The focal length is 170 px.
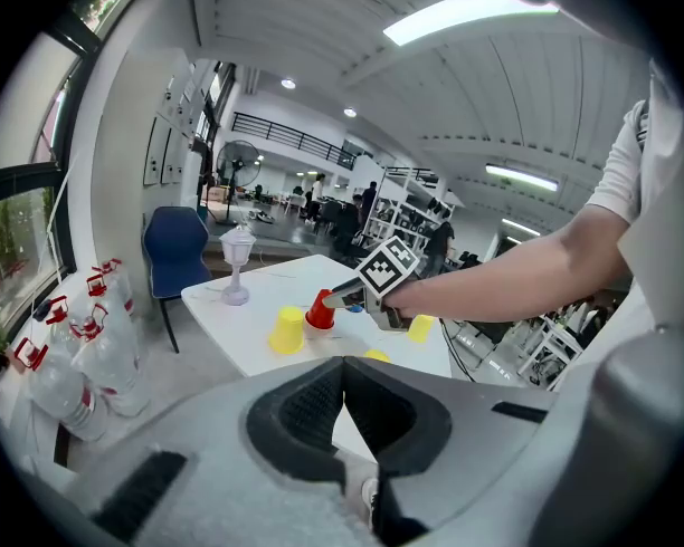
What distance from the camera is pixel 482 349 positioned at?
1.826m

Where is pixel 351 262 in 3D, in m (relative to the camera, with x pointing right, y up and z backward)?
(0.171, 0.192, -3.021)

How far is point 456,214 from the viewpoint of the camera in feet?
14.193

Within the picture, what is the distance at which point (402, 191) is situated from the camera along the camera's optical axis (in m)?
2.697

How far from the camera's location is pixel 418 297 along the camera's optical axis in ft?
0.843

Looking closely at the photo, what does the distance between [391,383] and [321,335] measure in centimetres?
34.1

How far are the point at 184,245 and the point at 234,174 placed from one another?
2.239 m

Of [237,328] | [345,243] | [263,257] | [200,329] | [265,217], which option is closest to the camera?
[237,328]

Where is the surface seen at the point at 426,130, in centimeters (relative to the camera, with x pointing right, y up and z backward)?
(152.9, 260.6, -231.9)

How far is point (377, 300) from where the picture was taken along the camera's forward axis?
0.279 meters

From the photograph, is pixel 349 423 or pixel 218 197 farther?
pixel 218 197

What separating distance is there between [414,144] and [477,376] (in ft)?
12.935

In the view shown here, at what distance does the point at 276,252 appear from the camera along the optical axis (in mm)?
2268

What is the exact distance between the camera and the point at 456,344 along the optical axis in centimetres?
183.0

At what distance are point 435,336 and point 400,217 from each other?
109.92 inches

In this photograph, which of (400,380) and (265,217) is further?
(265,217)

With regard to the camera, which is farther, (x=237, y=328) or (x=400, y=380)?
(x=237, y=328)

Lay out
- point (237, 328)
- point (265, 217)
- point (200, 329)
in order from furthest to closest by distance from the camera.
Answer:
point (265, 217) → point (200, 329) → point (237, 328)

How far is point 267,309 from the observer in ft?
1.345

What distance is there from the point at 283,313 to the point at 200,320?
0.198 metres

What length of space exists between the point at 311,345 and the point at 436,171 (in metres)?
4.568

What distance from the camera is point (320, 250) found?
2.936m

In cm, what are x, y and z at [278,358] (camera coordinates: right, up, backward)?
(-12.2, -16.6, -29.4)
